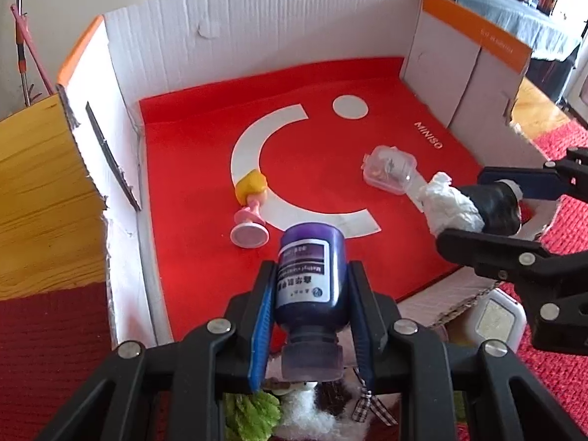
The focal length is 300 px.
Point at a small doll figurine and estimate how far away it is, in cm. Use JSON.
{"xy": [249, 232], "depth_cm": 16.4}
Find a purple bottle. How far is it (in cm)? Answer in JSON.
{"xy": [312, 295], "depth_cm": 9.8}
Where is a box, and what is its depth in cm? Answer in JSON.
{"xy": [463, 67], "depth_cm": 22.5}
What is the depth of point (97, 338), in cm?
12.7
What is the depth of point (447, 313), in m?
0.114
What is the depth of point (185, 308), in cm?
14.3
